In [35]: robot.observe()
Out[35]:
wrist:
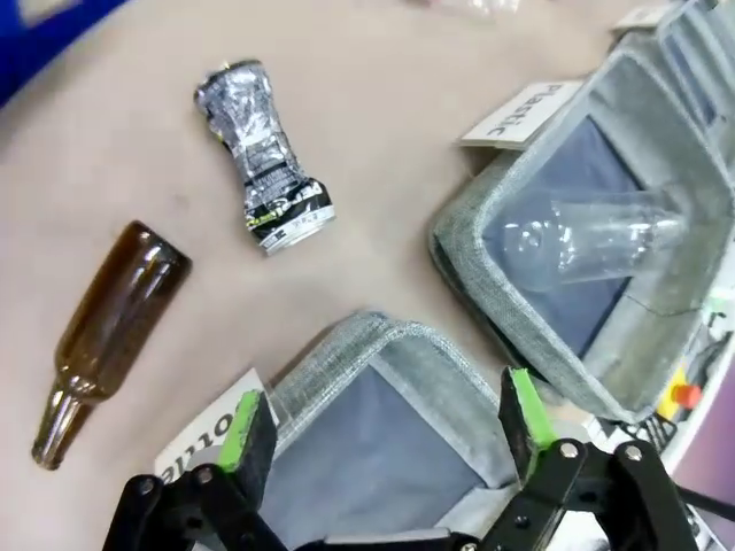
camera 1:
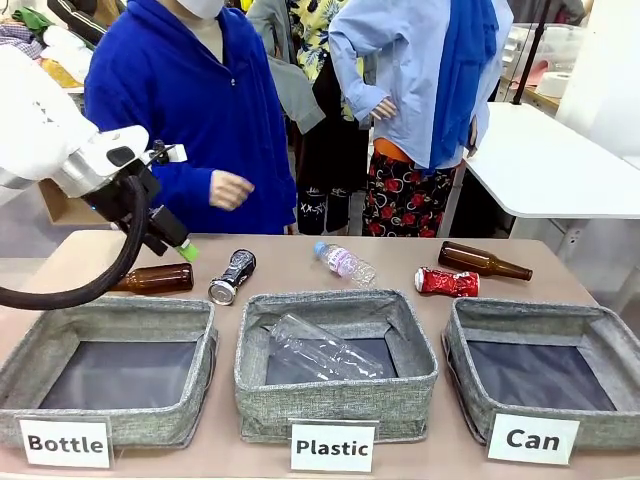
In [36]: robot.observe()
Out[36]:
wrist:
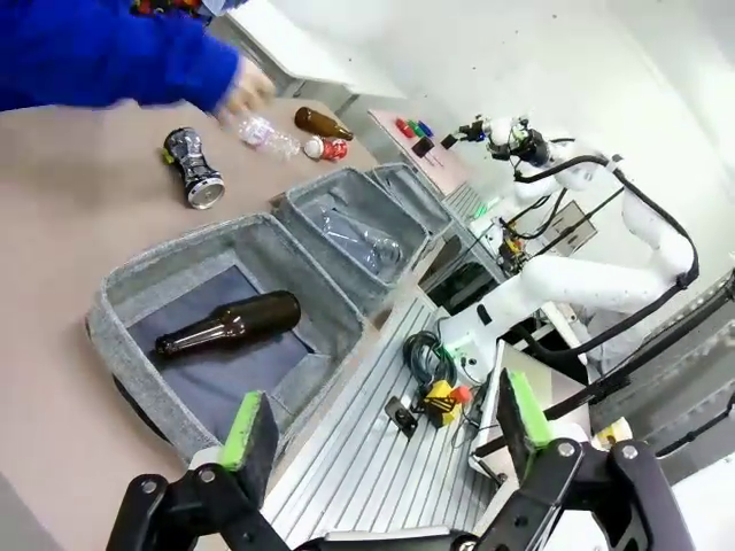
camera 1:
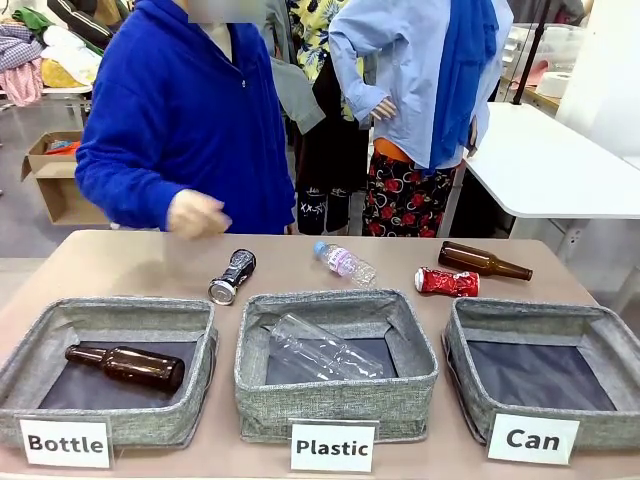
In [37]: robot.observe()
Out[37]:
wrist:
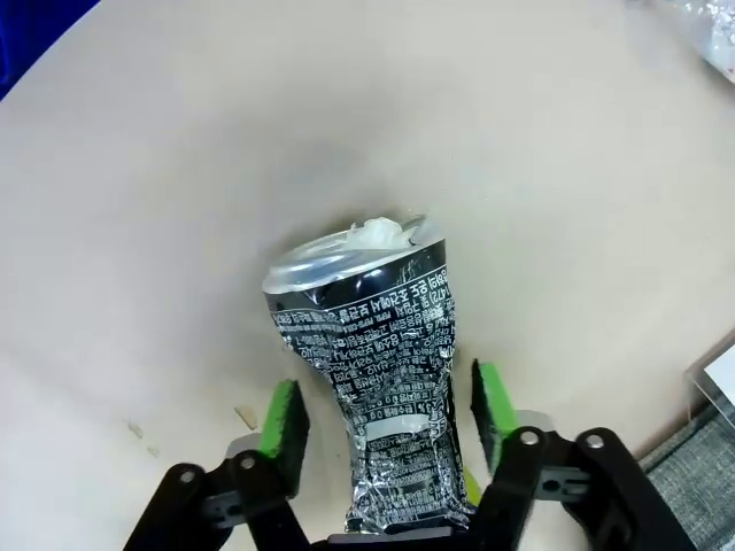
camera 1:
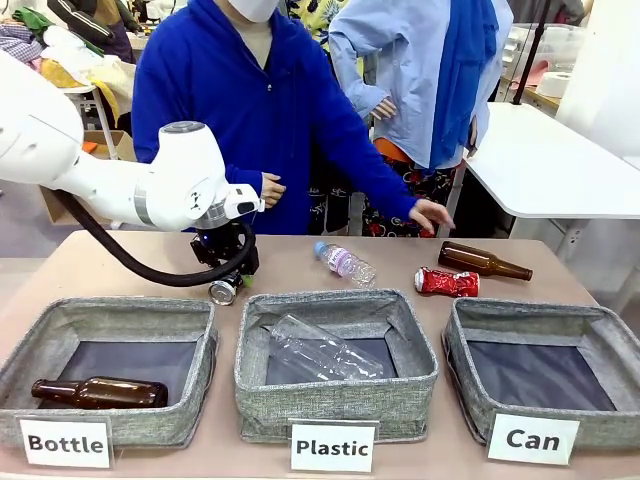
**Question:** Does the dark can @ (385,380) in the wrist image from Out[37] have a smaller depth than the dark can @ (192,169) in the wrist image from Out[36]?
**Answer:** Yes

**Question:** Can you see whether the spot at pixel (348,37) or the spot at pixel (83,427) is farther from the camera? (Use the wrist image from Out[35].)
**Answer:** The spot at pixel (348,37)

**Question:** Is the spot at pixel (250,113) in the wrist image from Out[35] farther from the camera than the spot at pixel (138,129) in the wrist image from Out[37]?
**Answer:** Yes

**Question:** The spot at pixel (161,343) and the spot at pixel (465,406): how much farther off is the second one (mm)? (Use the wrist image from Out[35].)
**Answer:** About 47 mm

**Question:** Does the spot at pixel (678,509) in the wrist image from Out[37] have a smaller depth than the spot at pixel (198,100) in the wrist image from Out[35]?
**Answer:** Yes

